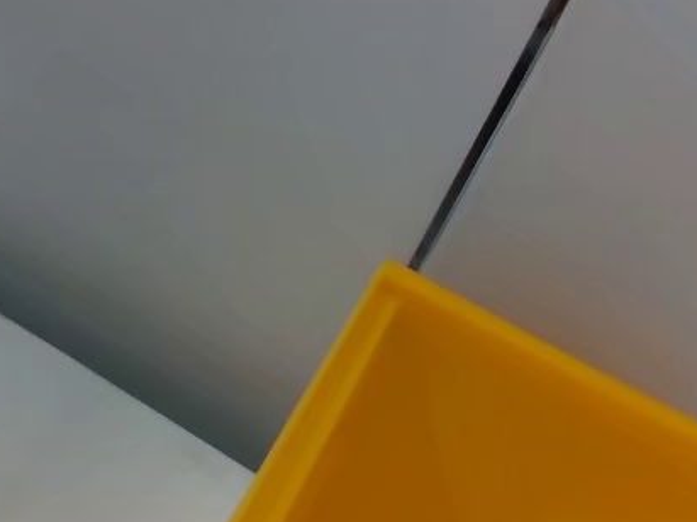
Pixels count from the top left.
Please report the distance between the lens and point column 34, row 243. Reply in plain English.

The depth of point column 34, row 243 is 15.2 in.

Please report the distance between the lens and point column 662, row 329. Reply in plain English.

The depth of point column 662, row 329 is 12.4 in.

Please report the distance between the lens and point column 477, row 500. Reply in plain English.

The depth of point column 477, row 500 is 12.2 in.

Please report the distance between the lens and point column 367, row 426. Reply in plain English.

The depth of point column 367, row 426 is 12.1 in.

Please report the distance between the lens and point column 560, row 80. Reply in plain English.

The depth of point column 560, row 80 is 11.2 in.

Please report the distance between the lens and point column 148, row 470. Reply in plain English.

The depth of point column 148, row 470 is 14.1 in.

